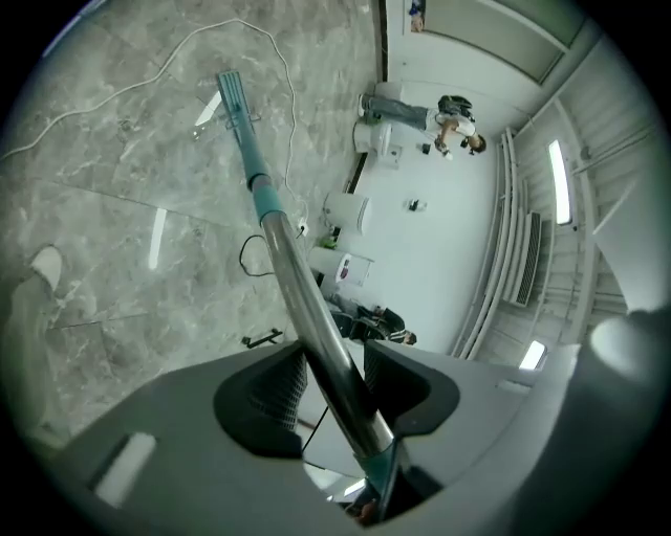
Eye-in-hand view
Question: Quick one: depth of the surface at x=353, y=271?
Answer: Its depth is about 198.2 cm.

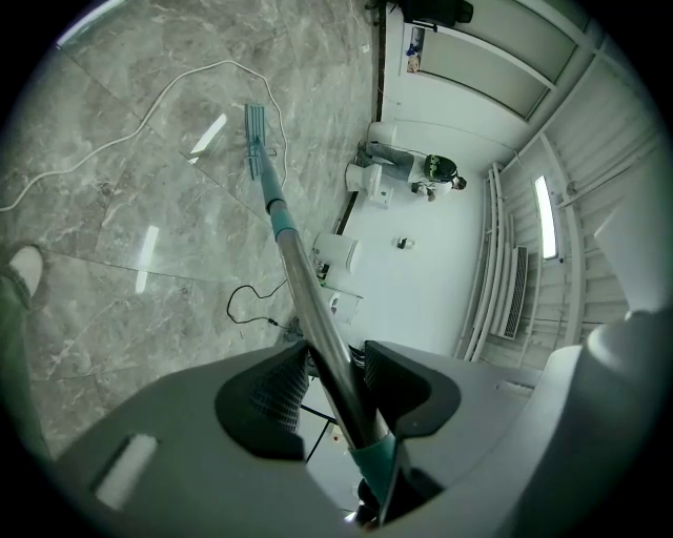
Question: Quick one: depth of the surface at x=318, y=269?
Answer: Its depth is about 223.9 cm.

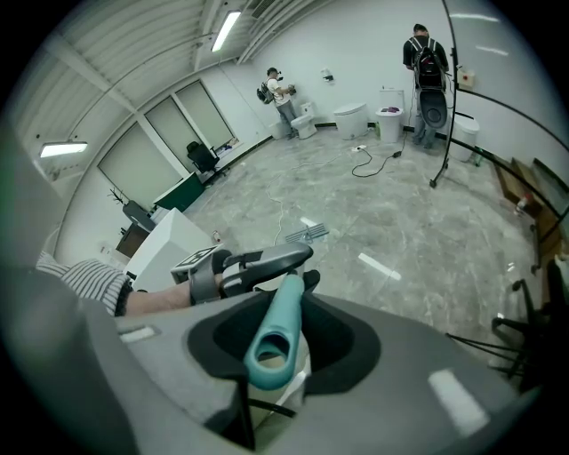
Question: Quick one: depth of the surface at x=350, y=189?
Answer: Its depth is about 115.8 cm.

